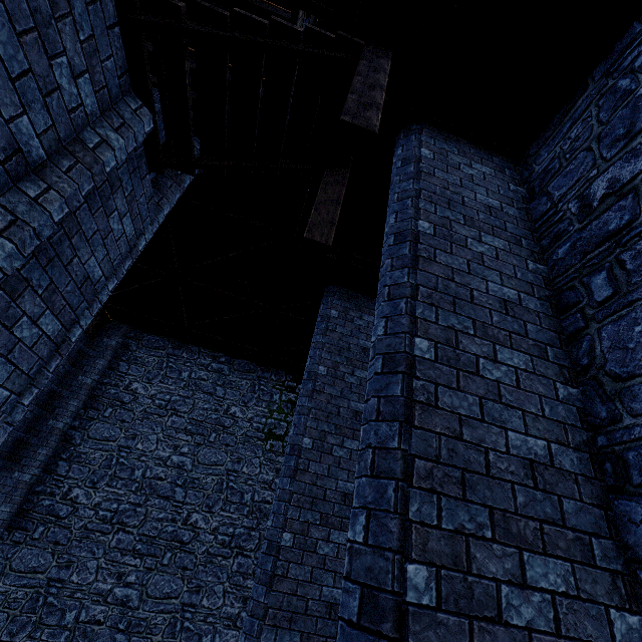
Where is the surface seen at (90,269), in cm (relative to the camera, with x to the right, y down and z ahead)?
(-255, -57, 355)

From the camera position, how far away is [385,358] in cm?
261

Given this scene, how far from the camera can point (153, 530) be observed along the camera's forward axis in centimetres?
954

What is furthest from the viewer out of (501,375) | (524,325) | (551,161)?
(551,161)

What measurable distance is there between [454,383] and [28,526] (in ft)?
40.3

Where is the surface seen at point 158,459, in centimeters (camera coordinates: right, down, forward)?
(-528, 453, 1046)

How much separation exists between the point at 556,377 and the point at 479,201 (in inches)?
90.9

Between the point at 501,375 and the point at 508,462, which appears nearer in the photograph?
the point at 508,462

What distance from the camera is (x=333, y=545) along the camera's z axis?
525cm

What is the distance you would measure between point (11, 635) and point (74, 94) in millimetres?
12176

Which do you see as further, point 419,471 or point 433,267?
point 433,267

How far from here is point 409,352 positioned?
2.58 meters

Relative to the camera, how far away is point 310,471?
225 inches

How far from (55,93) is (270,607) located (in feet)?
21.1

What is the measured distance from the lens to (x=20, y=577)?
8.35 metres

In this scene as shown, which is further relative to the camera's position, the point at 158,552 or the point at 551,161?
the point at 158,552

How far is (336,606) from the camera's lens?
15.9 ft

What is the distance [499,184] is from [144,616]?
1281 centimetres

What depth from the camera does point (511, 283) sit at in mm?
3316

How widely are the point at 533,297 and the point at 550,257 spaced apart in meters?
0.72

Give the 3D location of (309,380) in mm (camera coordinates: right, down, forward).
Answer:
(-240, 1243, 6688)

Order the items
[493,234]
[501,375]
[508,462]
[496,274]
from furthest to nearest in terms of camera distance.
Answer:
[493,234] → [496,274] → [501,375] → [508,462]

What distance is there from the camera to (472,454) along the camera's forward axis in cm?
223
